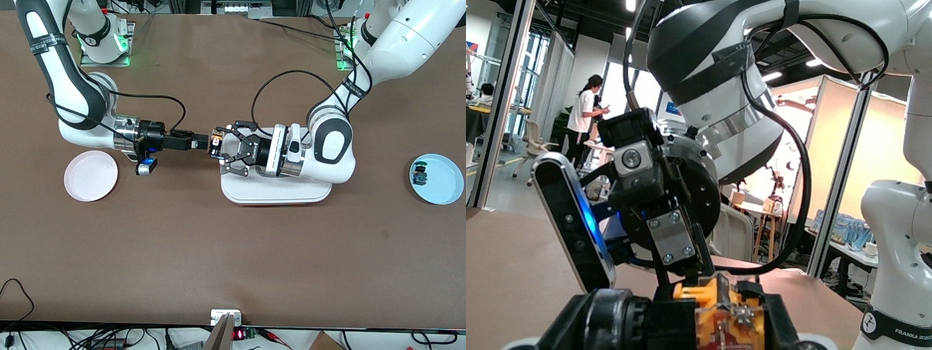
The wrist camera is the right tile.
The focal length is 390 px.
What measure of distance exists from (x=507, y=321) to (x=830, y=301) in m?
0.953

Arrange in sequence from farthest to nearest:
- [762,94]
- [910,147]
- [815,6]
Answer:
[910,147]
[815,6]
[762,94]

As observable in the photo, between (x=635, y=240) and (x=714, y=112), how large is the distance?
0.506ft

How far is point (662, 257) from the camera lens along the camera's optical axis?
1.029ft

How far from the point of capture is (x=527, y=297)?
763mm

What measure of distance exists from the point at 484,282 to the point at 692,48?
67.4 cm

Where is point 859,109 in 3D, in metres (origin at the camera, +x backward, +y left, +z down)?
(-1.360, -0.569, -0.235)

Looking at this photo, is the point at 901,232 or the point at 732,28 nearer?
the point at 732,28

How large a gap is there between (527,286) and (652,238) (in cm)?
61.9

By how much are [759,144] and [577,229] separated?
199 mm

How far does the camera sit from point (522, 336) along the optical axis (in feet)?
2.077

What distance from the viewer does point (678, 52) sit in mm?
379

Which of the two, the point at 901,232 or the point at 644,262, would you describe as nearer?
the point at 644,262

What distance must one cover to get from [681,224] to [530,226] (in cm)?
104.1

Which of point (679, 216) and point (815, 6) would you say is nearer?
point (679, 216)

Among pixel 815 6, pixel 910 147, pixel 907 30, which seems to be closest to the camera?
pixel 815 6

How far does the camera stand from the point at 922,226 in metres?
0.657

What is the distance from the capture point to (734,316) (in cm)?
13.9

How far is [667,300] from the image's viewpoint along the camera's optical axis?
5.72 inches

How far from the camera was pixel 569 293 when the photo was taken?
2.714ft

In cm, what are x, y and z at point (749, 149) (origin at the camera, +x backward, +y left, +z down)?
(-39.5, -5.1, -2.7)

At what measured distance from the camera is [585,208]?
294 millimetres

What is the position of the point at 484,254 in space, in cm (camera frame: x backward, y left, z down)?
(-91.2, 50.5, 18.7)
